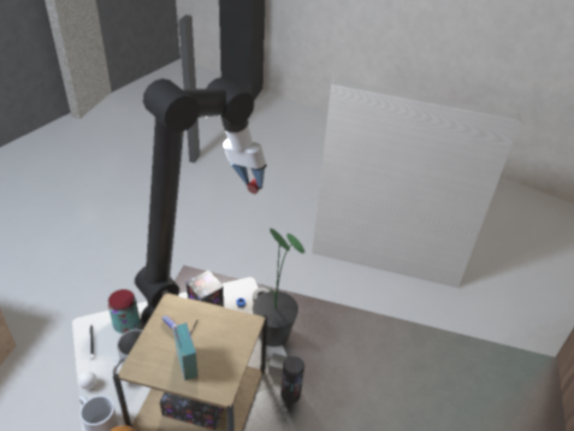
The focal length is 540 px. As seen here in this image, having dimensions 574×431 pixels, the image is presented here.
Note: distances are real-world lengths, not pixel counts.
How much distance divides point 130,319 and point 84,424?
0.30 m

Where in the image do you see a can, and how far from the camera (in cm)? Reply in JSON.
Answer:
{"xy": [291, 379], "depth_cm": 130.3}

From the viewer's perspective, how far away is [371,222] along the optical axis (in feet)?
9.29

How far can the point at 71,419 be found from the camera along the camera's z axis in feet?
7.55

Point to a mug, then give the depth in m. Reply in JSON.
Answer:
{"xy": [96, 414], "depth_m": 1.327}

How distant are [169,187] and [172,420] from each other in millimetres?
558

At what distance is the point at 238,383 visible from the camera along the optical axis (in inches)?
45.67

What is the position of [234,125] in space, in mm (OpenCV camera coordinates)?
(-126, -216, 1308)

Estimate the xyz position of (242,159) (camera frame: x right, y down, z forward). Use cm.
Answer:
(-11.3, -14.4, 139.5)

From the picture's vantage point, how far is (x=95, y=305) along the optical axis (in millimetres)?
2753

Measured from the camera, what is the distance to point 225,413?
1340mm

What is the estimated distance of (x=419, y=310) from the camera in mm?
2824

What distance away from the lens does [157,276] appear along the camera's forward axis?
4.569 ft

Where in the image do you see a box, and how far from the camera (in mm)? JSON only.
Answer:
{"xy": [185, 352], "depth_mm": 1111}

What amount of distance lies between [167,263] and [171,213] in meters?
0.15

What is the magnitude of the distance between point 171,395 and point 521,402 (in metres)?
0.89

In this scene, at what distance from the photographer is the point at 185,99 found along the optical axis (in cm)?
112.3

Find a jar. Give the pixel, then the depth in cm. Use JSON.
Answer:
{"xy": [123, 311], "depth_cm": 145.5}
